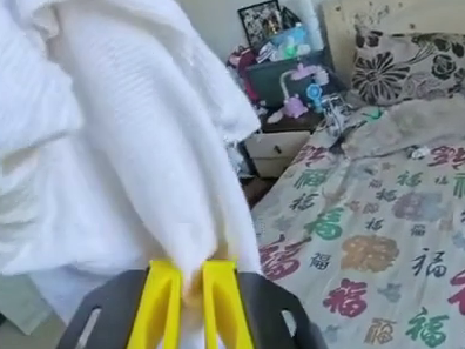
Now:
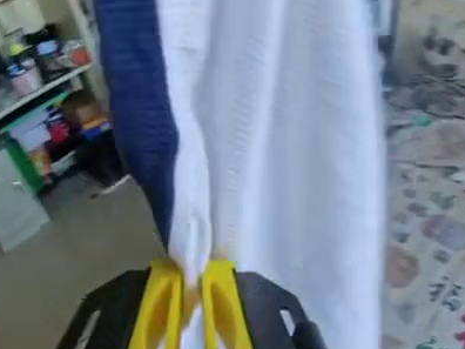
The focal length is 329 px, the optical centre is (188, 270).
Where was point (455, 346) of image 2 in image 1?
[449, 309]
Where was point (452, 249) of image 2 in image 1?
[428, 221]
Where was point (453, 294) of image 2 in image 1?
[437, 261]
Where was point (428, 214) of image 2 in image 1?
[397, 196]
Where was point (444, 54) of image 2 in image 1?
[375, 46]
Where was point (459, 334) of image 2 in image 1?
[452, 297]
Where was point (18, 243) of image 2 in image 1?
[35, 326]
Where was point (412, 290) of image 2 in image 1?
[395, 270]
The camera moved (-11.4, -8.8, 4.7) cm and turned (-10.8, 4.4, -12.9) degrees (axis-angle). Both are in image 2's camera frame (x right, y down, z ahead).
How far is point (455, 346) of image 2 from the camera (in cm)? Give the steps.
Match in image 1: (449, 309)
Lens distortion: too large to triangulate
Depth ≈ 63.6 cm
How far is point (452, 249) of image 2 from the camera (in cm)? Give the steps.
Match in image 1: (428, 221)
Lens distortion: too large to triangulate
Depth ≈ 81.0 cm
